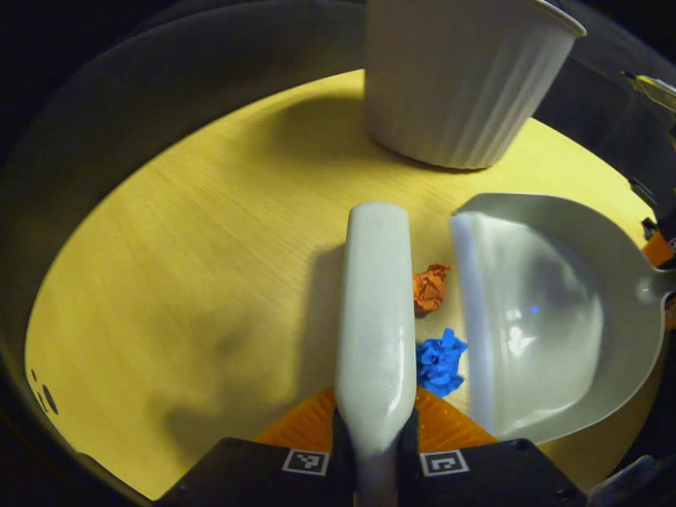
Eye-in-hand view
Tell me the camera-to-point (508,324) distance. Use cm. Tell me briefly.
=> Depth: 15.2 centimetres.
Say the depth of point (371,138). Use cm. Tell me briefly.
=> Around 28.3 centimetres.
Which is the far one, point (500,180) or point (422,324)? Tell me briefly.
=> Point (500,180) is deeper.
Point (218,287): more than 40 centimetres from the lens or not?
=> no
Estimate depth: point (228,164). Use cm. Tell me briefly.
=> Looks like 27.7 centimetres.
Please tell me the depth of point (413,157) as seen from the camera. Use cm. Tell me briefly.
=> I'd say 25.2 centimetres.
